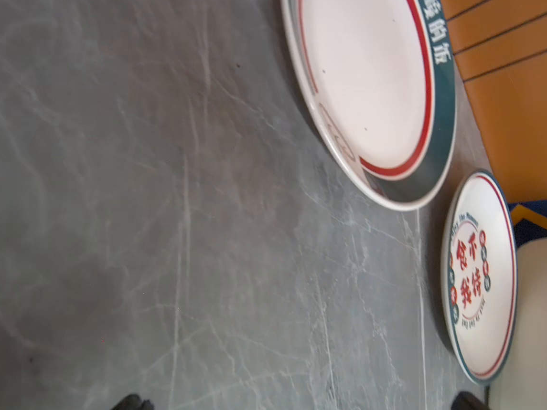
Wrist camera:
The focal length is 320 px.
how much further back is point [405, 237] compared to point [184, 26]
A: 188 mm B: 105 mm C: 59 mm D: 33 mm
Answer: B
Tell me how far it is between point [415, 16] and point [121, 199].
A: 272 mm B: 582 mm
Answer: A
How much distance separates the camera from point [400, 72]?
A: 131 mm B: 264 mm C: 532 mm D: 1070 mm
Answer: B
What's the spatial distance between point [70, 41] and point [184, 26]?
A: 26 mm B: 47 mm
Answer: B
